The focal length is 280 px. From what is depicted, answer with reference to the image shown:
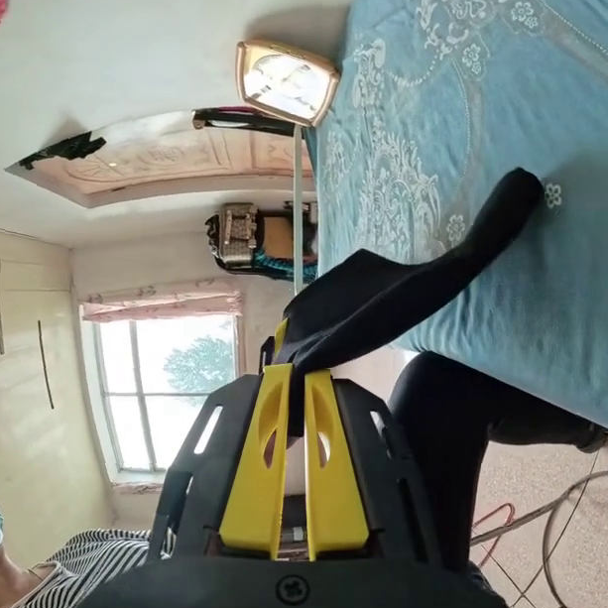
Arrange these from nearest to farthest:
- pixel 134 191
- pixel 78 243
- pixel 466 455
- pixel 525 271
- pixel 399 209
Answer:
1. pixel 525 271
2. pixel 466 455
3. pixel 399 209
4. pixel 134 191
5. pixel 78 243

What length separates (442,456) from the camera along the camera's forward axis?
320 mm

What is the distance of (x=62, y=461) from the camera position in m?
2.480

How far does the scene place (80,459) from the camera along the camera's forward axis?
284.6cm

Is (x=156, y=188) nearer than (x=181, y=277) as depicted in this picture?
Yes

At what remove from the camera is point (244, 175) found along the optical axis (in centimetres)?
240.6

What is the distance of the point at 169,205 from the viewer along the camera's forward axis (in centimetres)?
267.5

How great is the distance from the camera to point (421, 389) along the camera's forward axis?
39.9 centimetres

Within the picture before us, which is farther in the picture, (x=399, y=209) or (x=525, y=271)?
(x=399, y=209)

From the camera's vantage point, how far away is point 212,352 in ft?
12.317

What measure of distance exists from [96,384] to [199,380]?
1721mm

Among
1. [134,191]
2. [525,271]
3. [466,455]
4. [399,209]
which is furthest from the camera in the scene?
[134,191]

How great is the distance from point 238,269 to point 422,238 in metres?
2.688

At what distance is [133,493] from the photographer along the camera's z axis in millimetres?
3342

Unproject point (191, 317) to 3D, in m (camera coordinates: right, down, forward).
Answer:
(-1.468, 0.137, 3.511)

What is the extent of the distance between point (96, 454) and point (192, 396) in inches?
78.07

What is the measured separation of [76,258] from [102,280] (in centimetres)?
61.3

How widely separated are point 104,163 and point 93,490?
4439mm

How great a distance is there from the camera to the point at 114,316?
3.404 metres

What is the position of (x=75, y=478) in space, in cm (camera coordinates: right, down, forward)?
(-332.6, 225.3, 260.9)

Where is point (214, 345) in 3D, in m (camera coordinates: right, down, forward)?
(-1.249, 0.546, 3.748)

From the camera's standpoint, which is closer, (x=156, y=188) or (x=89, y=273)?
(x=156, y=188)

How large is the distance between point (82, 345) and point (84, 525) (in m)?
2.698
